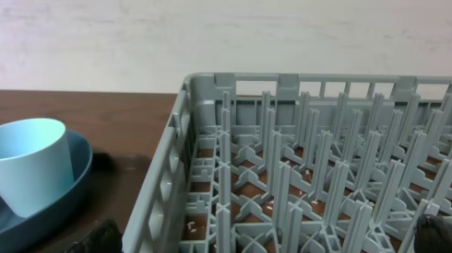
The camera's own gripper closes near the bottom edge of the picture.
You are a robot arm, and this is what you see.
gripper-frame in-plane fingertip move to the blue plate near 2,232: 8.1 inches left, 3.9 inches down
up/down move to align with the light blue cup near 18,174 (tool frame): 2.9 inches down
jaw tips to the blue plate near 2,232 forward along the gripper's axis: 4.2 inches
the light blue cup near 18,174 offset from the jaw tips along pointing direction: 6.0 inches
